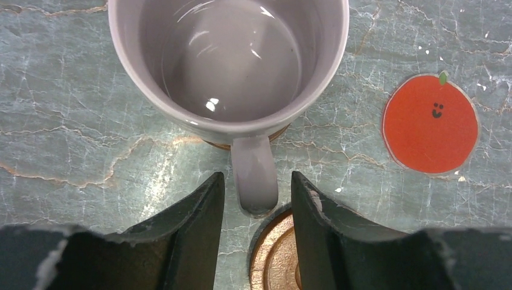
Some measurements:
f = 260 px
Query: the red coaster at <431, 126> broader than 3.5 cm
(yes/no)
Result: Yes
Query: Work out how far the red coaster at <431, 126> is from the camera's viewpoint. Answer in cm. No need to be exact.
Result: Approximately 21 cm
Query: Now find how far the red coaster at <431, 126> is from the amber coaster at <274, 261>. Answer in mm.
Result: Approximately 166 mm
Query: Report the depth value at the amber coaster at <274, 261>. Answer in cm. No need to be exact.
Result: Approximately 19 cm
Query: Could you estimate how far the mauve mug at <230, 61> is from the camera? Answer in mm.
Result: Approximately 173 mm
